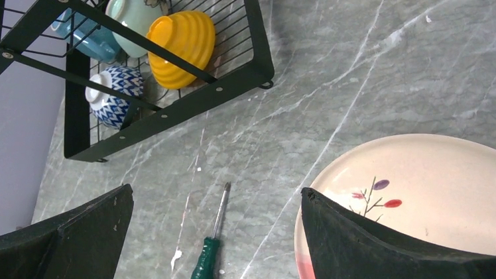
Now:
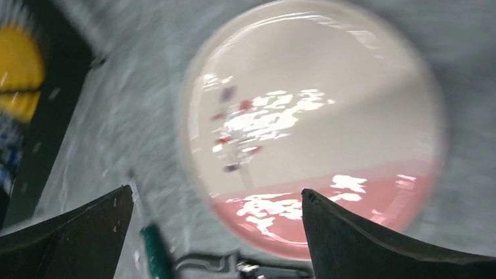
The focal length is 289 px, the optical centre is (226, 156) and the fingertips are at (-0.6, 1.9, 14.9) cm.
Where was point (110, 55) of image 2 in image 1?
[276, 85]
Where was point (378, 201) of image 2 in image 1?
out of view
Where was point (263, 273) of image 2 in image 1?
out of view
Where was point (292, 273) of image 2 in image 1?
out of view
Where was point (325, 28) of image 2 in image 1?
out of view
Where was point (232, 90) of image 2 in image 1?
[386, 183]
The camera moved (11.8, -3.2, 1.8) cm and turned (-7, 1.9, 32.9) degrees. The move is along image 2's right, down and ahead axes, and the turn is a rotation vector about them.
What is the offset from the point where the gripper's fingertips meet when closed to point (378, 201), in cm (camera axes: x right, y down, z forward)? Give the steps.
Same point in image 1: out of view, so can't triangulate
Depth ≈ 21.3 cm
Right of the camera = (x - centre x) · depth / focal length = (378 - 226) · 21.3 / 289 = 11.2 cm
Down from the camera = (y - centre y) · depth / focal length = (201 - 156) · 21.3 / 289 = 3.3 cm
From the fingertips = (right, down, depth) - fingertips = (11.2, 3.3, 21.3) - (-0.6, 1.9, 14.9) = (11.8, 1.4, 6.4) cm
Between the fingers? no
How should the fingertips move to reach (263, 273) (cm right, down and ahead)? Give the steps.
Same point in image 1: out of view, so can't triangulate
Depth ≈ 28.4 cm
Right of the camera = (x - centre x) · depth / focal length = (263 - 226) · 28.4 / 289 = 3.6 cm
Down from the camera = (y - centre y) · depth / focal length = (273 - 156) · 28.4 / 289 = 11.5 cm
From the fingertips = (right, down, depth) - fingertips = (3.6, 11.5, 28.4) - (-0.6, 1.9, 14.9) = (4.2, 9.6, 13.5) cm
Between the fingers? no
